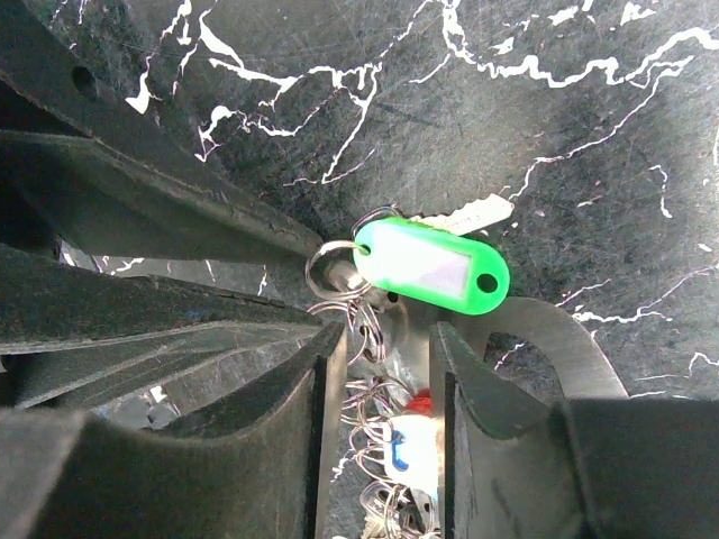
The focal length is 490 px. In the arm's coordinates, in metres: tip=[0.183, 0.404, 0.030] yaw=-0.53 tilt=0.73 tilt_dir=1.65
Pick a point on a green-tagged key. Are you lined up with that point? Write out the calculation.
Green-tagged key: pixel (421, 263)
Going straight down, the gripper lands at: (405, 317)
Gap right in the image ≈ 0.009 m
Gap up in the image ≈ 0.022 m
Image right, in the arm's axes = (cos(yaw), sin(yaw)) = (cos(-0.53), sin(-0.53)) = (0.863, -0.506)
Image up, in the arm's axes = (-sin(yaw), cos(yaw)) = (0.506, 0.863)
Move = gap right * image right + gap up * image up = 0.009 * (0.863, -0.506) + 0.022 * (0.506, 0.863) = (0.019, 0.014) m
Target = tip + move = (0.183, 0.404) + (0.019, 0.014) = (0.202, 0.418) m
Length of the move = sqrt(0.019^2 + 0.014^2) = 0.024 m
Lined up (within 0.02 m)? 0.024 >= 0.02, so no
